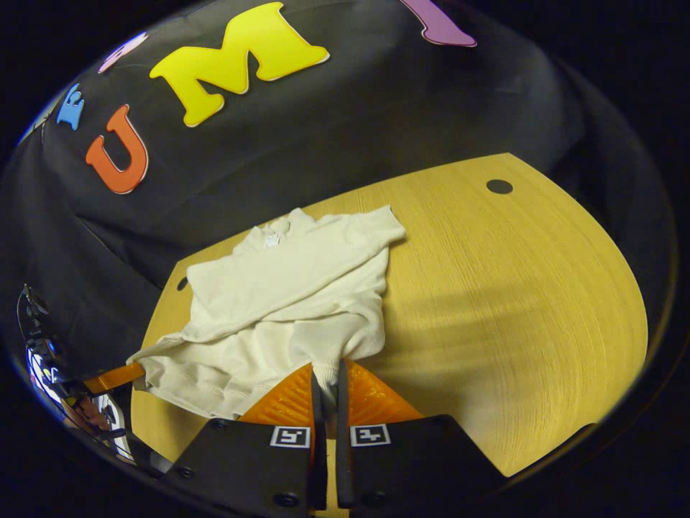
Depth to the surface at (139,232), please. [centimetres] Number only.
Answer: 57.9
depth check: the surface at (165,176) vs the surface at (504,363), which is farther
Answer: surface at (165,176)
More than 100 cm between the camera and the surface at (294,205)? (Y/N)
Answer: N.
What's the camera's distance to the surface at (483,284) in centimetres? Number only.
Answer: 26.0
